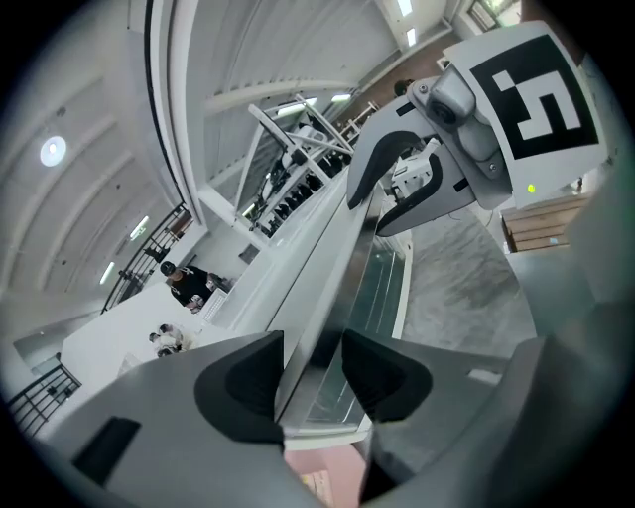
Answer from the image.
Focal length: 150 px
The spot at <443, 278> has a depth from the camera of 0.253 metres.
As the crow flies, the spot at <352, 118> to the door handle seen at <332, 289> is 6.261 metres.
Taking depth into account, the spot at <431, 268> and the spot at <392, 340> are 0.308 metres apart.
